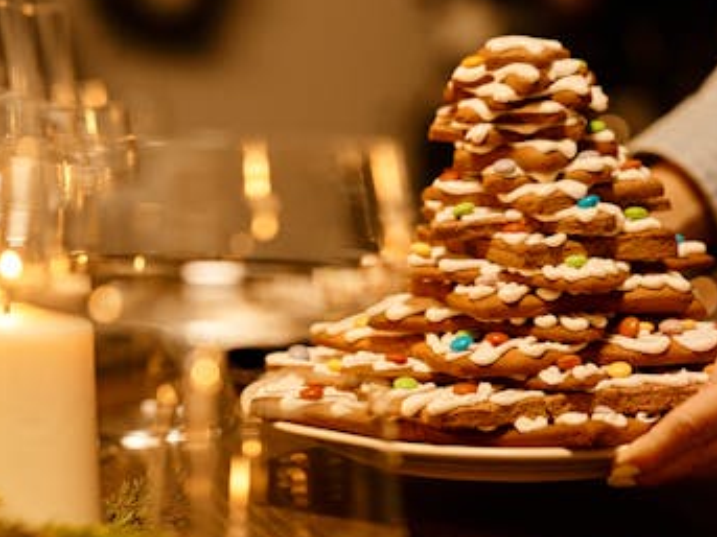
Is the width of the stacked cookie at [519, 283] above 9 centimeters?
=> Yes
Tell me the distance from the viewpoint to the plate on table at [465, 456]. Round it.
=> About 142 centimeters
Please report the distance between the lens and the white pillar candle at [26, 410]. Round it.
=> About 124 centimeters
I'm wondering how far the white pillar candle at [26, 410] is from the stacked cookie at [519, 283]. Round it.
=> About 33 centimeters
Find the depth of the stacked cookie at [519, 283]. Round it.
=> About 148 centimeters
